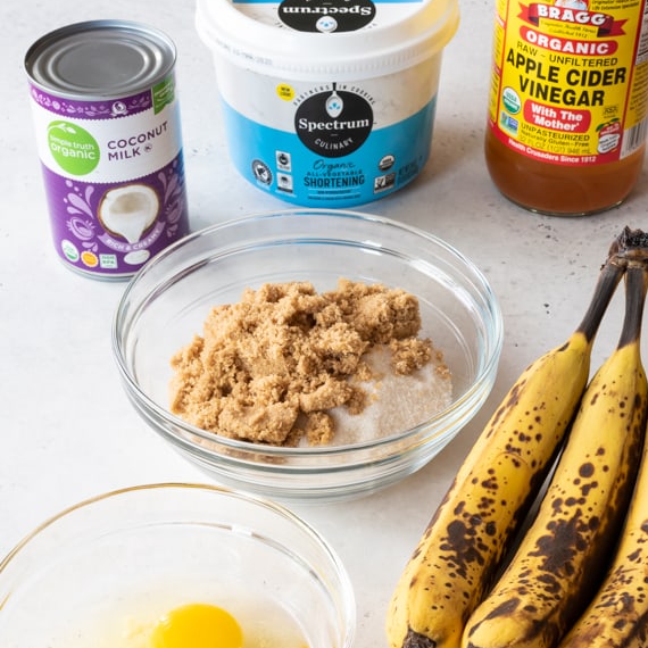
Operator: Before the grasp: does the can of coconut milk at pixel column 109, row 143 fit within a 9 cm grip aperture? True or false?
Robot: True
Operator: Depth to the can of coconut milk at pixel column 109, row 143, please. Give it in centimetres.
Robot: 85.6
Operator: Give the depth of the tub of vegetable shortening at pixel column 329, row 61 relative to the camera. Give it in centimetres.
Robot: 88.7
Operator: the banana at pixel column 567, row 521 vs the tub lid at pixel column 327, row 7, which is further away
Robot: tub lid
